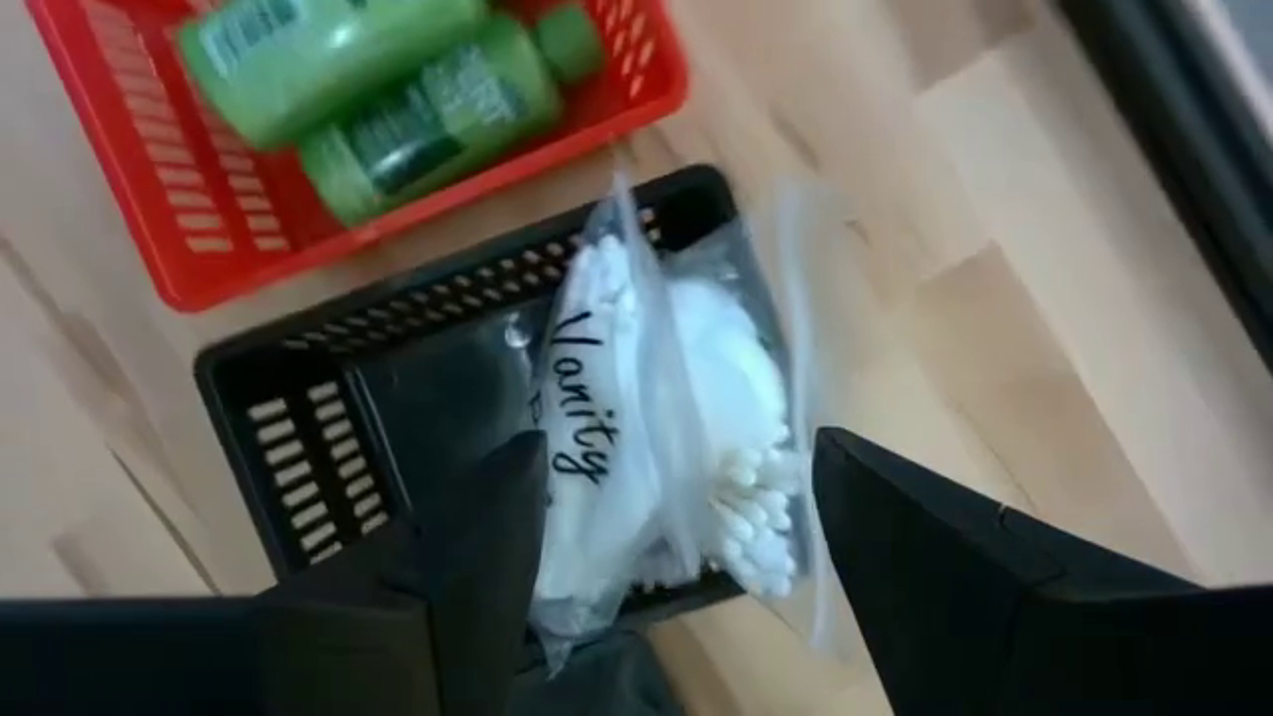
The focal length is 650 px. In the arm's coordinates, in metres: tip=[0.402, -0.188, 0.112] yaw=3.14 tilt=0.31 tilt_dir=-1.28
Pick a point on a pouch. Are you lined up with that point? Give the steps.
Pouch: at (657, 430)
Going straight down, the gripper lands at: (697, 423)
Offset right in the image ~ -0.008 m
Offset up in the image ~ 0.000 m
Image right, in the arm's axes = (cos(yaw), sin(yaw)) = (cos(3.14), sin(3.14)) = (-1.000, 0.002)
Image up, in the arm's axes = (-sin(yaw), cos(yaw)) = (-0.002, -1.000)
Move = offset right * image right + offset up * image up = -0.008 * (-1.000, 0.002) + 0.000 * (-0.002, -1.000) = (0.008, 0.000) m
Target = tip + move = (0.402, -0.188) + (0.008, 0.000) = (0.410, -0.188) m
Distance to move = sqrt(0.008**2 + 0.000**2) = 0.008 m
Lined up (within 0.02 m)? 0.008 < 0.02, so yes
